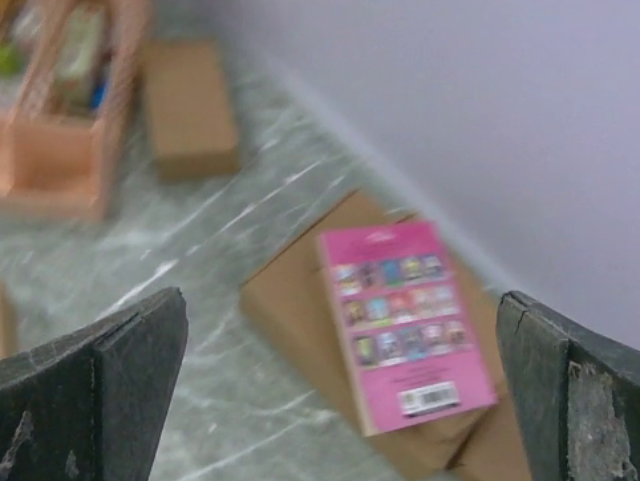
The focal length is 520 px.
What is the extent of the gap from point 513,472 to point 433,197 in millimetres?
329

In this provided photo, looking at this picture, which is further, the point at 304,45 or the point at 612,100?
the point at 304,45

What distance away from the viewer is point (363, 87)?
639 millimetres

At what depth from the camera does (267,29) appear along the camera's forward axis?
70.9cm

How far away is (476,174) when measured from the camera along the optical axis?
1.923 feet

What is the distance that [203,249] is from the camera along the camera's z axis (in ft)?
1.985

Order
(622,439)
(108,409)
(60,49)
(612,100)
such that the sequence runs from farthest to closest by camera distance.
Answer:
(60,49)
(612,100)
(108,409)
(622,439)

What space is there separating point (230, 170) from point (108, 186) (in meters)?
0.138

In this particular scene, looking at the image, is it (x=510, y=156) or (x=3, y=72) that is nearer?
(x=510, y=156)

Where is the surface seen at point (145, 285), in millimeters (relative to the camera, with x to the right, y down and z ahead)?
(-185, 47, 573)

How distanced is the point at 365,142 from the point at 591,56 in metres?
0.327

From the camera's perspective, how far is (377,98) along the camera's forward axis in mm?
632

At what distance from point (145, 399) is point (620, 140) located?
0.452 metres

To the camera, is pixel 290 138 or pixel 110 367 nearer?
pixel 110 367

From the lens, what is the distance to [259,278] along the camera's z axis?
1.748ft

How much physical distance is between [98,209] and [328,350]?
0.959 feet

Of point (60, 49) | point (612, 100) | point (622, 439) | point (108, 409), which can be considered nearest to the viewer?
point (622, 439)

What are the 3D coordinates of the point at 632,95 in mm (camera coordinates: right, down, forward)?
(256, -119, 404)

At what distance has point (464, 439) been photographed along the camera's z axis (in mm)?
523

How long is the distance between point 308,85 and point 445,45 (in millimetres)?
243

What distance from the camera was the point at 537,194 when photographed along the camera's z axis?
538mm

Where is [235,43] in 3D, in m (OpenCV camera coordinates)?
(-0.121, -0.287, 0.766)

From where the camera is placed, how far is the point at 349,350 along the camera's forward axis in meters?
0.473
